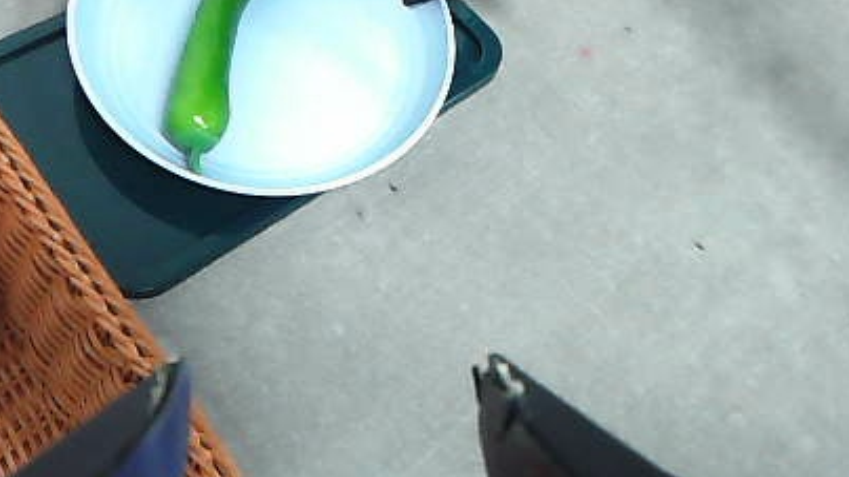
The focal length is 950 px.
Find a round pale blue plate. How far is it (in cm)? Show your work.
Location: (343, 68)
Edges: (68, 37), (452, 37)
Size in pixels = 452 - 68 = 384 px
True size ≈ 20.4 cm
Depth = focal length × true size / size in pixels = 950 × 20.4 / 384 = 50.5 cm
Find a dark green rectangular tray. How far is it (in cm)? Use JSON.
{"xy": [156, 225], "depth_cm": 45.9}
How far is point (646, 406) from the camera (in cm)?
45.3
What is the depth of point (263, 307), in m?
0.449
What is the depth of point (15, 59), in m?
0.497
